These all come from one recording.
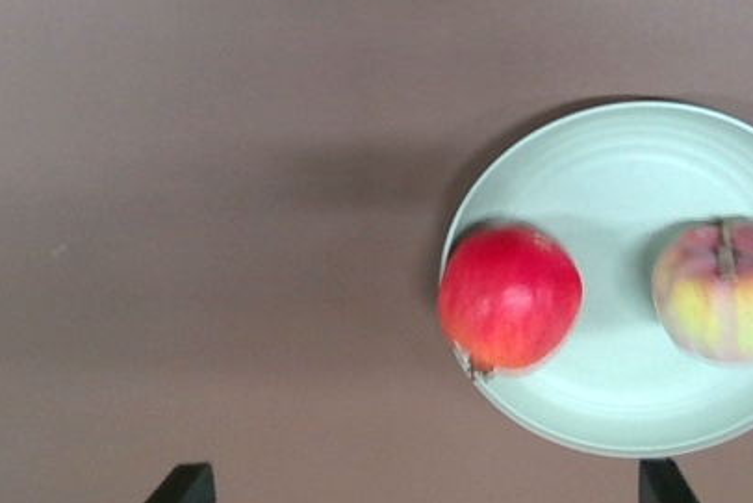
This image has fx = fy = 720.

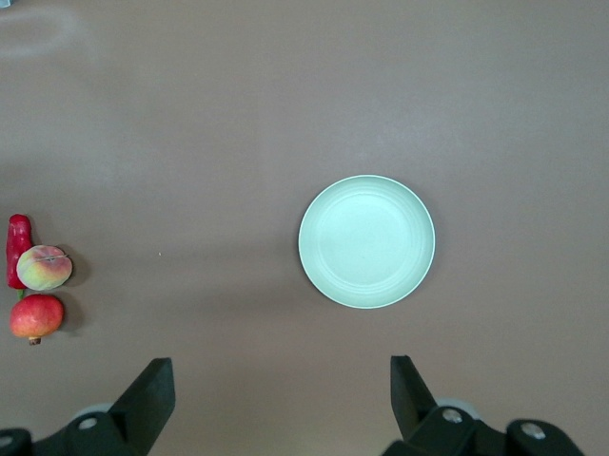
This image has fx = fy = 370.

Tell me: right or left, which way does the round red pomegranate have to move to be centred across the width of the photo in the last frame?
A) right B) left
A) right
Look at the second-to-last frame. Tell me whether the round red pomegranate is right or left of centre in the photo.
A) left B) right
B) right
